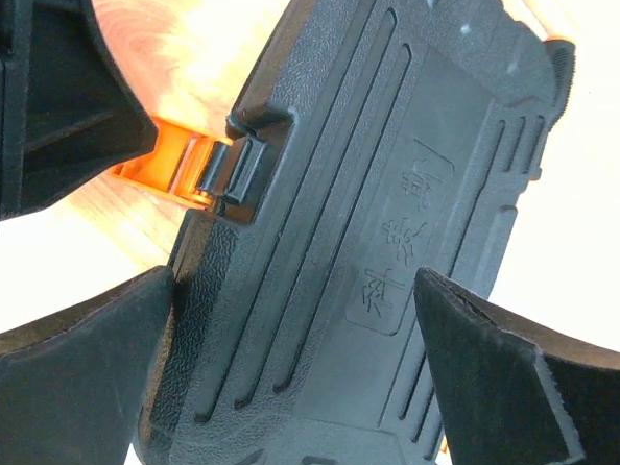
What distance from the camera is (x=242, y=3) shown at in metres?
0.209

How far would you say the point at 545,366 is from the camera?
0.227 ft

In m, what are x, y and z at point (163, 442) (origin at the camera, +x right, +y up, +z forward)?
(-0.050, -0.072, 0.139)

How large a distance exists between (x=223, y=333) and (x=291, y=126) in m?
0.078

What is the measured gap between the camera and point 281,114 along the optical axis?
14.8 centimetres

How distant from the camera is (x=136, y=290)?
12.0 centimetres

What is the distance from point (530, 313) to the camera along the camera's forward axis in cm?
29.8

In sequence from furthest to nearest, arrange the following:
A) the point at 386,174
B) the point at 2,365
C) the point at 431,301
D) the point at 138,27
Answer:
the point at 138,27 > the point at 386,174 > the point at 431,301 > the point at 2,365

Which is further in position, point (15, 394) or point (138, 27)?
point (138, 27)

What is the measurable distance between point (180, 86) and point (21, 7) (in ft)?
0.377

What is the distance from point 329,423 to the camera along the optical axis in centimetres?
16.3

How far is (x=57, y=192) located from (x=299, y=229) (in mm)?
83

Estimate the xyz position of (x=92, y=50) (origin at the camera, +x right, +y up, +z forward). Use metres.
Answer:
(-0.066, 0.055, 0.121)

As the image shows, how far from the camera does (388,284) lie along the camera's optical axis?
17.1 cm

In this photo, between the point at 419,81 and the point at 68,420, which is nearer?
the point at 68,420

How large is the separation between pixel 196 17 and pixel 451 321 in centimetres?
18.6

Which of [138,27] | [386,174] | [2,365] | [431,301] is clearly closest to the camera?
[2,365]

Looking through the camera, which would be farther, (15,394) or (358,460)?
(358,460)

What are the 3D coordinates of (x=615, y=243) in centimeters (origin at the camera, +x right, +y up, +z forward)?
(25.1, -0.9, 33.0)

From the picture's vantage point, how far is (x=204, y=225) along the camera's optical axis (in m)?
0.148

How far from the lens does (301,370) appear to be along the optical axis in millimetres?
158

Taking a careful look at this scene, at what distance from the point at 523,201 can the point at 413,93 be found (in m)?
0.166

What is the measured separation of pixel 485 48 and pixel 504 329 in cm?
14.4
